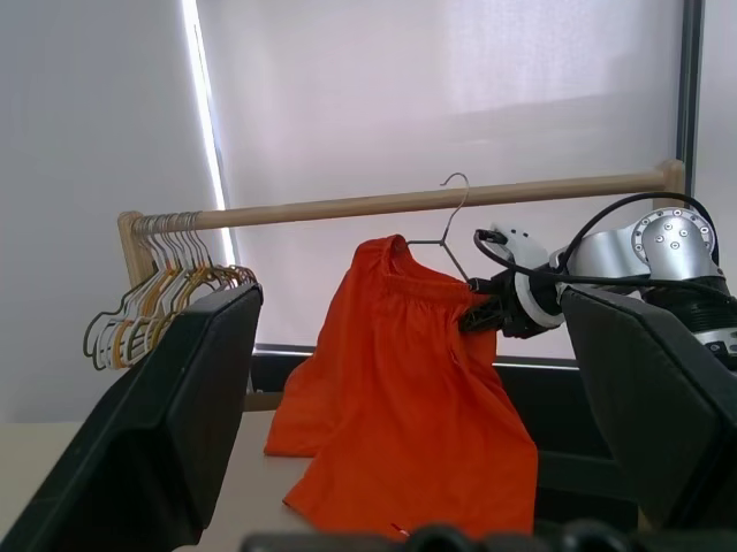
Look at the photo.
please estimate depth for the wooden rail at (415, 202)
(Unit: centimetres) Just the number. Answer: 65.8
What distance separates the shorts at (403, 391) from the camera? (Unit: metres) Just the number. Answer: 0.604
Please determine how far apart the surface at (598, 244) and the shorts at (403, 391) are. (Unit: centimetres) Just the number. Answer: 32.5
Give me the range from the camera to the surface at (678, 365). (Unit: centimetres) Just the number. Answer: 6.7
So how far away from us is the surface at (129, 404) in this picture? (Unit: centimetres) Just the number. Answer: 6.2
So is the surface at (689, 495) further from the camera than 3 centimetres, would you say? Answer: Yes
